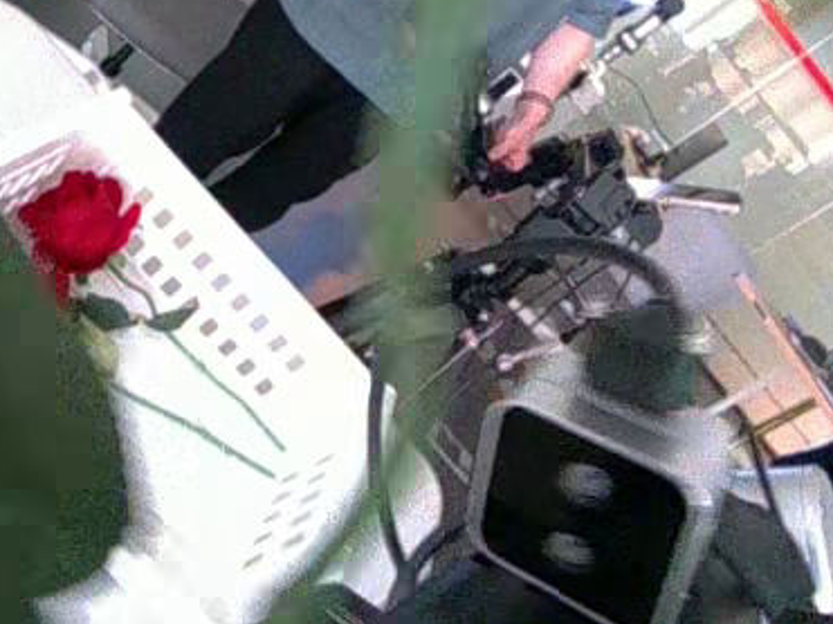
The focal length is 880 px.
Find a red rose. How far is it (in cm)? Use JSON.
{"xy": [75, 225], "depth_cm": 68.9}
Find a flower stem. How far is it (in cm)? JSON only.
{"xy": [254, 468], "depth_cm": 75.9}
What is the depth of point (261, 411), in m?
0.807
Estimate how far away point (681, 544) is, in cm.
16.0
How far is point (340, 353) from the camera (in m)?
0.785
